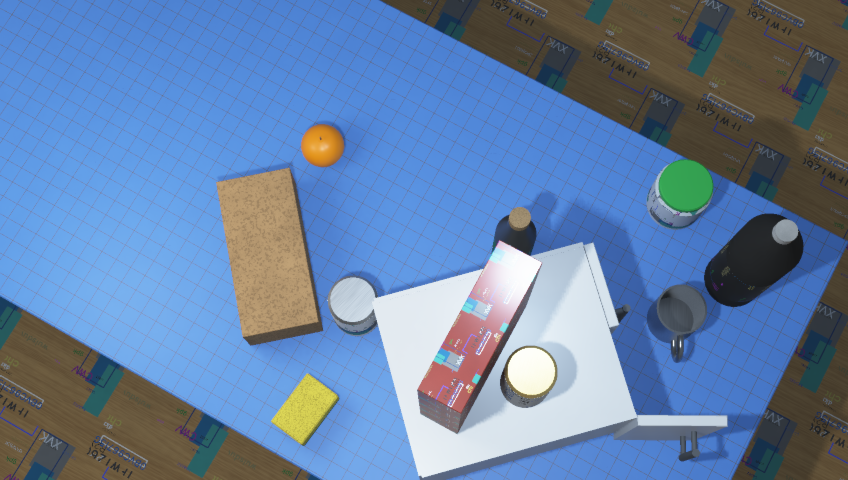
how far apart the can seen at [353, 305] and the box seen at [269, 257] approximately 0.15 m
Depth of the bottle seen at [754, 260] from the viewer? approximately 1.70 m
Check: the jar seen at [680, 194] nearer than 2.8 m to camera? yes
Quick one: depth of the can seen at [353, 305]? approximately 1.83 m
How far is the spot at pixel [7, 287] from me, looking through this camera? approximately 1.96 m
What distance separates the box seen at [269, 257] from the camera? approximately 1.88 m
